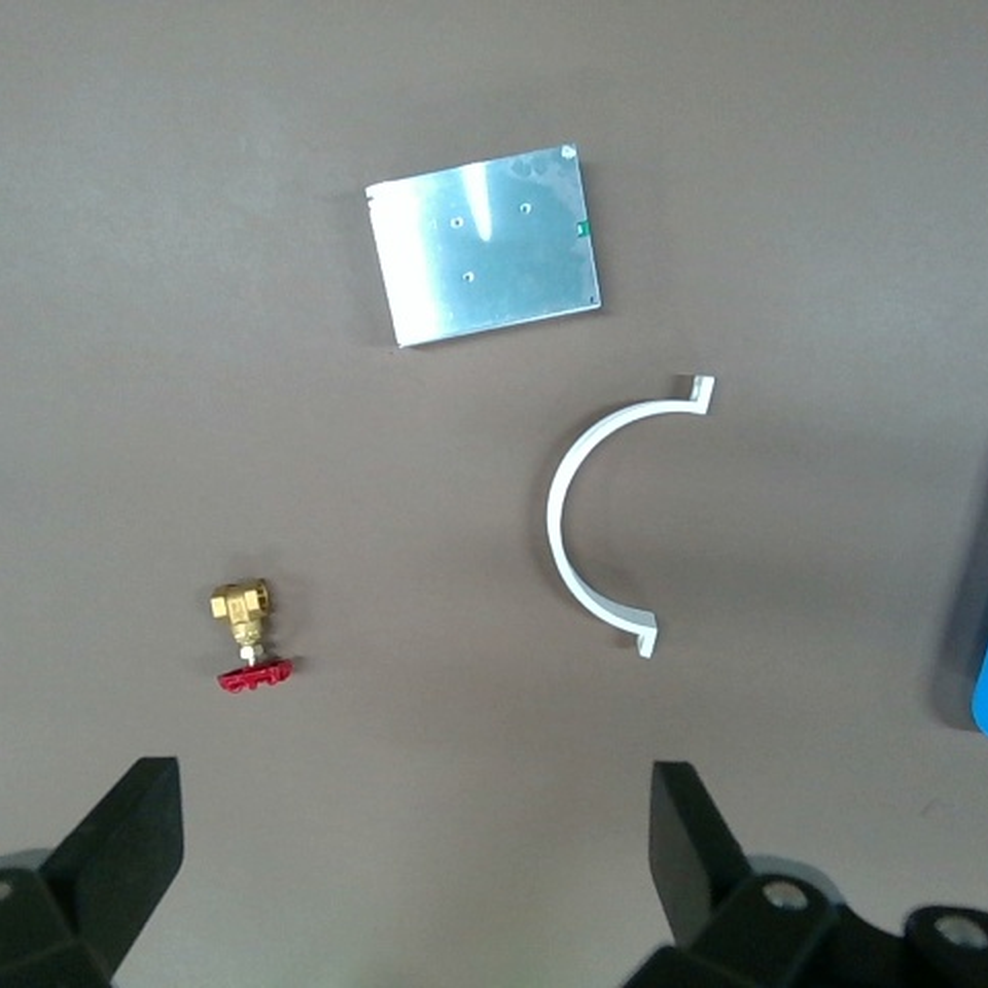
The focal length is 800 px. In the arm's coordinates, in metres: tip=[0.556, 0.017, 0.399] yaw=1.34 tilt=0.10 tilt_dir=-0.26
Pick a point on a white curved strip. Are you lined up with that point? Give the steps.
White curved strip: pixel (639, 622)
Where the gripper would land: (452, 483)
Gap right in the image ≈ 0.129 m
Gap up in the image ≈ -0.098 m
Image right, in the arm's axes = (cos(yaw), sin(yaw)) = (cos(1.34), sin(1.34)) = (0.229, 0.973)
Image up, in the arm's axes = (-sin(yaw), cos(yaw)) = (-0.973, 0.229)
Move = gap right × image right + gap up × image up = 0.129 × (0.229, 0.973) + (-0.098) × (-0.973, 0.229) = (0.125, 0.103) m
Goal = tip + move = (0.556, 0.017) + (0.125, 0.103) = (0.681, 0.120) m
Length of the move = √(0.125² + 0.103²) = 0.162 m
Lined up (within 0.02 m)? 0.162 ≥ 0.02, so no
